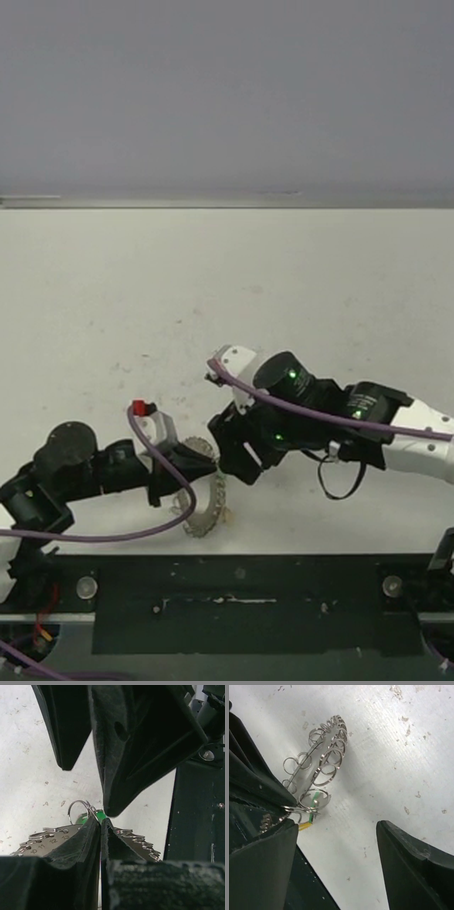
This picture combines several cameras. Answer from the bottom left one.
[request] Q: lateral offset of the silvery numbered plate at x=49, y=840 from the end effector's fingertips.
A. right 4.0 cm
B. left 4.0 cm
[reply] B
